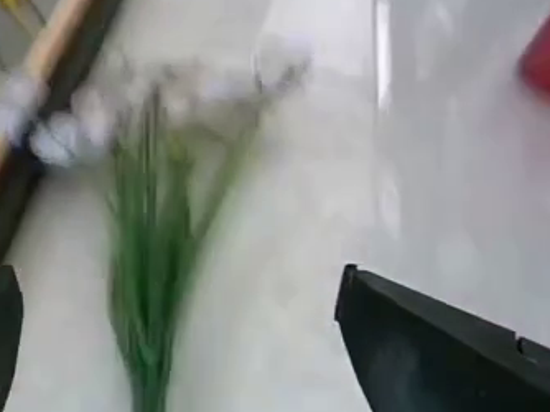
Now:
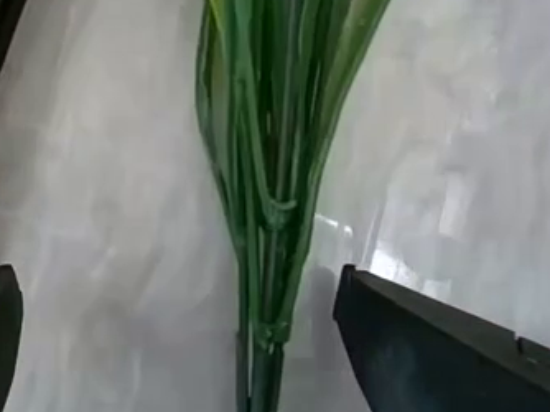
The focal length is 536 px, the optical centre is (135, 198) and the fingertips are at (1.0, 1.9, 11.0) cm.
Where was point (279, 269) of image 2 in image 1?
[152, 391]
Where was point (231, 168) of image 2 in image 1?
[125, 335]
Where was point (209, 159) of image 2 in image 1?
[114, 334]
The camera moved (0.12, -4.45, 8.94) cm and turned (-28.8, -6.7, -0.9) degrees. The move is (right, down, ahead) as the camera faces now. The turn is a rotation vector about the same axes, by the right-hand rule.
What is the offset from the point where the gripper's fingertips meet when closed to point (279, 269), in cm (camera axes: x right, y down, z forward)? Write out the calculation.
Match in image 1: (152, 391)
Lens distortion: small
With the camera's turn undone = (152, 391) rotated by (28.8, 6.7, 0.9) degrees = (213, 114)
Parallax in y = 114 − 269 = -155 px
Pixels from centre = 114 − 198 = -84 px
Depth = (focal length × move down − pixels from centre × move ahead) / parallax = (536 × (-4.45) − (-84) × 8.94) / (-155) = (-2385.2 − (-750.96)) / (-155) = -1634.24 / (-155) = 10.5 cm
Right of the camera = (x − centre x) × depth / focal length = (279 − 135) × 10.5 / 536 = 2.8 cm
Down from the camera = (y − centre y) × depth / focal length = (269 − 198) × 10.5 / 536 = 1.4 cm
From the fingertips = (right, down, depth) − fingertips = (2.8, 1.4, 10.5) − (1.0, 1.9, 11.0) = (1.8, -0.5, -0.5) cm
Would the fingertips close on that exact spot? yes
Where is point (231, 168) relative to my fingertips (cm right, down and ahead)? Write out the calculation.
Match in image 1: (125, 335)
Lens distortion: small
With the camera's turn undone = (125, 335) rotated by (28.8, 6.7, 0.9) degrees = (189, 60)
Parallax in y = 60 − 168 = -108 px
Pixels from centre = 60 − 198 = -138 px
Depth = (focal length × move down − pixels from centre × move ahead) / parallax = (536 × (-4.45) − (-138) × 8.94) / (-108) = (-2385.2 − (-1233.72)) / (-108) = -1151.48 / (-108) = 10.7 cm
Right of the camera = (x − centre x) × depth / focal length = (231 − 135) × 10.7 / 536 = 1.9 cm
Down from the camera = (y − centre y) × depth / focal length = (168 − 198) × 10.7 / 536 = -0.6 cm
From the fingertips = (right, down, depth) − fingertips = (1.9, -0.6, 10.7) − (1.0, 1.9, 11.0) = (0.9, -2.5, -0.3) cm
Would the fingertips close on that exact spot? no
